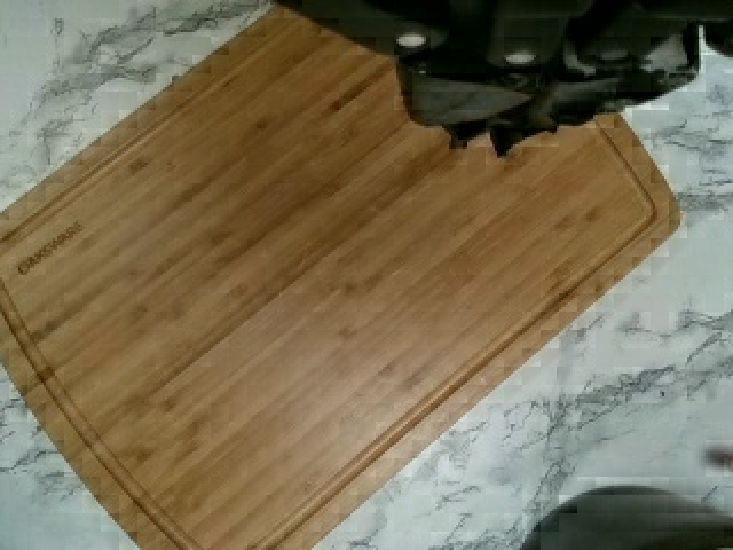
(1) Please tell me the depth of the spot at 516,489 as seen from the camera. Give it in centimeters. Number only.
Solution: 46.3
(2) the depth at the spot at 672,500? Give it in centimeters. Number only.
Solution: 42.7
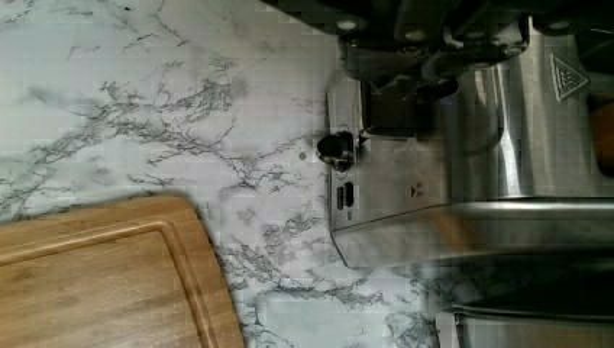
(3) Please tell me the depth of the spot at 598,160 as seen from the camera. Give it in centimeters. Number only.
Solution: 19.7
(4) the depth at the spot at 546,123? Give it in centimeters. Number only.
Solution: 19.2
